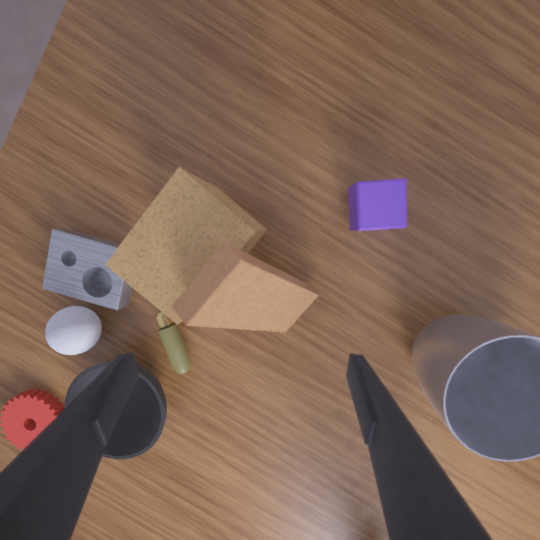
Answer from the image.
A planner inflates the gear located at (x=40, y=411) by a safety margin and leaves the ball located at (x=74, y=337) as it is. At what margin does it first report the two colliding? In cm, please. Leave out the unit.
6.1
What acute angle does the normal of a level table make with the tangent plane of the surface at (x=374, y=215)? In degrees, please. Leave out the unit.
90
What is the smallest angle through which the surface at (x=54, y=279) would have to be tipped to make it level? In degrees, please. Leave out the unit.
0
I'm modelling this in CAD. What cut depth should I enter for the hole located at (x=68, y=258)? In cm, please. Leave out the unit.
0.8
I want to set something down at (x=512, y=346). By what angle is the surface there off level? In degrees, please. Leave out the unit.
80
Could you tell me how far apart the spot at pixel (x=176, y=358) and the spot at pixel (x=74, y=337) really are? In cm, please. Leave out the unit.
7.9
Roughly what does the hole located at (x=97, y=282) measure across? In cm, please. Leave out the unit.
2.6
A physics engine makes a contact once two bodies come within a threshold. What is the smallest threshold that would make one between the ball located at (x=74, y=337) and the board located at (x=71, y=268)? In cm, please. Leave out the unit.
0.6
